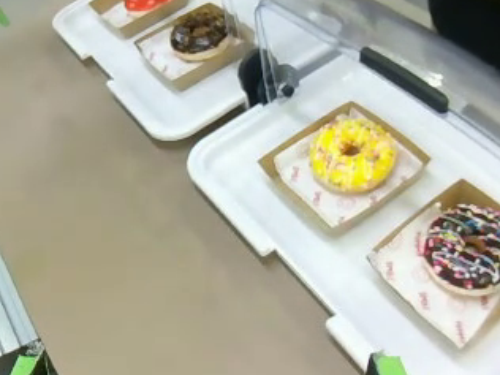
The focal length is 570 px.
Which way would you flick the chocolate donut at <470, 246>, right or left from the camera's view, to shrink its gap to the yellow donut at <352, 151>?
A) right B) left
B)
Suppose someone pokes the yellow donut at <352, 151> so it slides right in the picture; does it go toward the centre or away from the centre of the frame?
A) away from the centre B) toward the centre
A)
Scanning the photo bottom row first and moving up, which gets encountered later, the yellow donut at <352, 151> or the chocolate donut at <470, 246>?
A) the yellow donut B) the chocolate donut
A)
